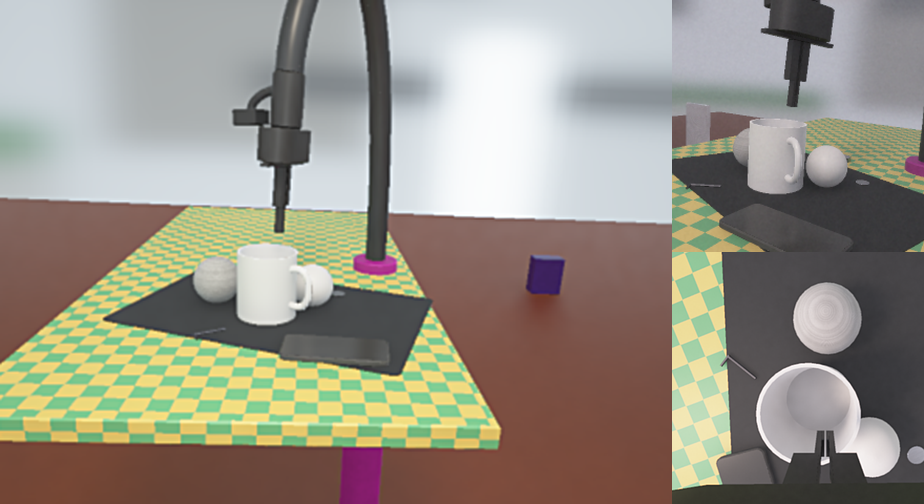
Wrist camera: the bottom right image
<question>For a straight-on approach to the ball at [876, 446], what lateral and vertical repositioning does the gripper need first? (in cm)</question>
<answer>I'd say 5.2 cm right and 3.0 cm down.</answer>
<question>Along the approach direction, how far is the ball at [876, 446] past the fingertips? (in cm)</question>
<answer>5.7 cm.</answer>
